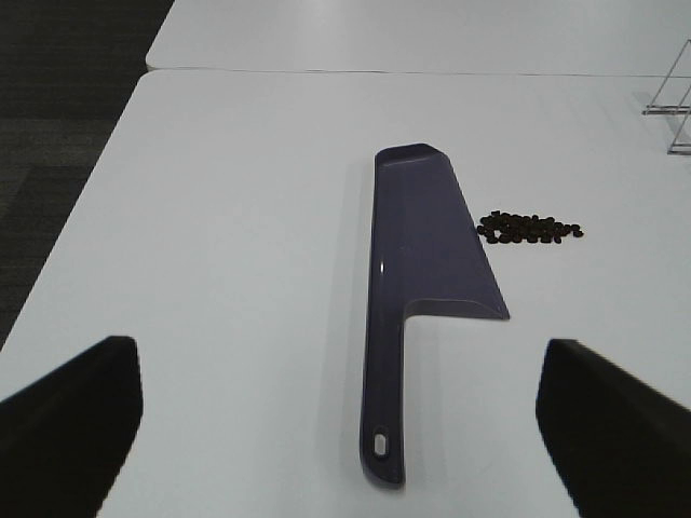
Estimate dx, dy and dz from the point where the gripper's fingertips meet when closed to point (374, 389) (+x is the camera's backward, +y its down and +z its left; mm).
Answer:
(-264, 79, -22)

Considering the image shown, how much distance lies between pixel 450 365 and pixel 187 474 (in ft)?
0.65

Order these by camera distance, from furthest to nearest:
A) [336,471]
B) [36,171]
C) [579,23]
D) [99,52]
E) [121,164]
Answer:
[99,52] > [36,171] > [579,23] > [121,164] > [336,471]

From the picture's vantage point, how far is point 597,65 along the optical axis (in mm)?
713

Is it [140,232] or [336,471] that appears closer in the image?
[336,471]

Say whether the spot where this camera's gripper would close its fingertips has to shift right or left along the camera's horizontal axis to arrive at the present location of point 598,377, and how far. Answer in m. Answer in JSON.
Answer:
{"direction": "right", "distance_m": 0.047}

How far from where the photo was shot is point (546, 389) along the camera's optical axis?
11.8cm

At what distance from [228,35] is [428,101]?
312mm

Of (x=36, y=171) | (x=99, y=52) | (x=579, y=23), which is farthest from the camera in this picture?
(x=99, y=52)

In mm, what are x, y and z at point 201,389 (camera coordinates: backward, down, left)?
(-388, 111, 103)

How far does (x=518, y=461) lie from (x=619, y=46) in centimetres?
62.8

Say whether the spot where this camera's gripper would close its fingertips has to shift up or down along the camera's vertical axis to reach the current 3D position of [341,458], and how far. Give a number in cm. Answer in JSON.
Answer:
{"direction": "down", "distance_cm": 11.6}

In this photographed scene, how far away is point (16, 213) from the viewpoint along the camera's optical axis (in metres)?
1.65

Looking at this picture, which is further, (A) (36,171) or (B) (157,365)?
(A) (36,171)

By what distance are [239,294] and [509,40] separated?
1.817 ft

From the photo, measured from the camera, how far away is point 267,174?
1.817ft

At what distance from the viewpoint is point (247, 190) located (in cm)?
53.5

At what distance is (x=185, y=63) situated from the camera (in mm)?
704

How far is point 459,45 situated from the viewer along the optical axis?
746 mm

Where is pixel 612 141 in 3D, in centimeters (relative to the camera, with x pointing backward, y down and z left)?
(-60.0, -10.5, -30.1)

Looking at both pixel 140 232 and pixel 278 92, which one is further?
pixel 278 92

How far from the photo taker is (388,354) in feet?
1.33

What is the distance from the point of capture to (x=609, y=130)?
0.62 meters

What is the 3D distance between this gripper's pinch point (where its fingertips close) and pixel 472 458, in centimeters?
27.5

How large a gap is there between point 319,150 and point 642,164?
1.138 ft

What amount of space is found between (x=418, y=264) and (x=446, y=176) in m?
0.12

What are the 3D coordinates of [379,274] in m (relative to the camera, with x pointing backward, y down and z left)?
(-0.459, 0.034, -0.031)
